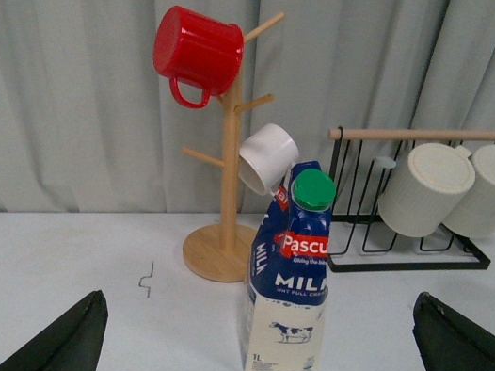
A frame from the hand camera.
**Question:** With y measured downward from the top of the image, whose center has the higher y number, the green cap at column 314, row 190 or the cup?
**Answer:** The green cap.

**Question:** Would the left-right distance between the cup and the green cap at column 314, row 190 start shrinking if the cup rolled toward the right of the picture?
**Answer:** Yes.

**Question:** A person faces the camera. To push the cup toward the green cap at column 314, row 190, which way should they slide it, their left or right?
**Answer:** Left.

